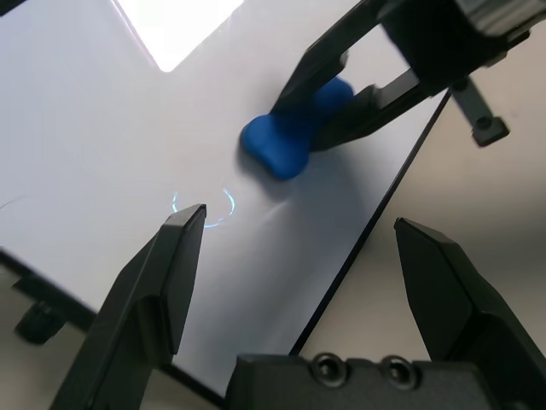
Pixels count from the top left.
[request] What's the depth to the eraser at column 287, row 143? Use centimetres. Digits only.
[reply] 22.2
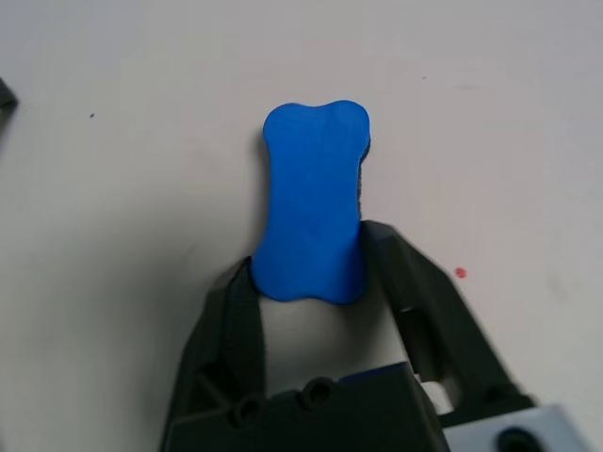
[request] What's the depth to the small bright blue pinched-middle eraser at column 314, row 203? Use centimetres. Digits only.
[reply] 13.3
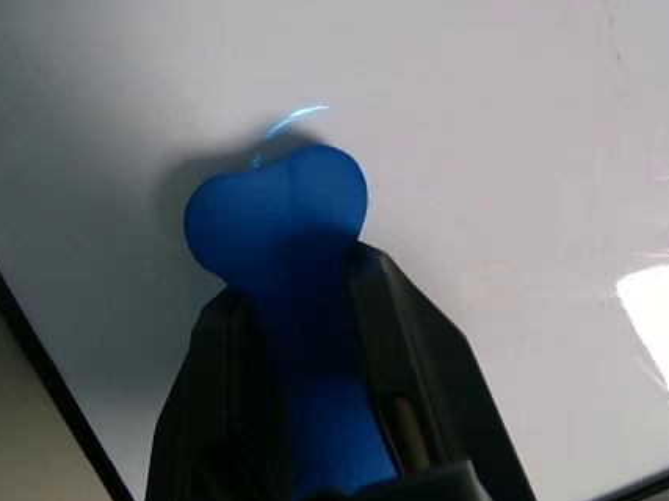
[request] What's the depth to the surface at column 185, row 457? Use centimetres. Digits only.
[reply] 9.1
